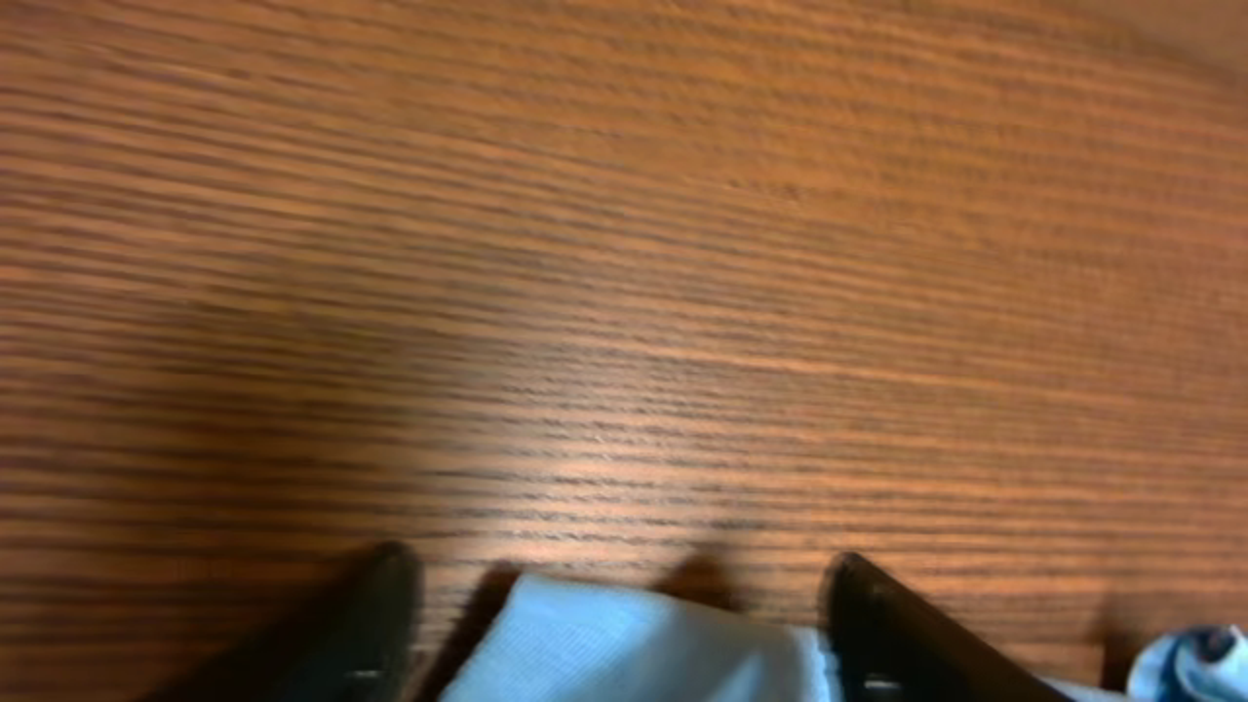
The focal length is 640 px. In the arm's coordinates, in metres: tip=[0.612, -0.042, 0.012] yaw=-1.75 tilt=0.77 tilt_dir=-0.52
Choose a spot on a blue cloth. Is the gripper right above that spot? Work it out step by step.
Blue cloth: pixel (587, 642)
Going straight down, the gripper lands at: (591, 569)
Gap right in the picture ≈ -0.001 m
Gap up in the picture ≈ -0.011 m
Picture right, in the arm's axes = (cos(yaw), sin(yaw)) = (cos(-1.75), sin(-1.75)) = (-0.178, -0.984)
Picture up, in the arm's axes = (-sin(yaw), cos(yaw)) = (0.984, -0.178)
Move = gap right × picture right + gap up × picture up = -0.001 × (-0.178, -0.984) + (-0.011) × (0.984, -0.178) = (-0.011, 0.003) m
Target = tip + move = (0.612, -0.042) + (-0.011, 0.003) = (0.601, -0.039) m
Length of the move = √((-0.011)² + 0.003²) = 0.011 m
Lined up (within 0.02 m)? 0.011 < 0.02, so yes
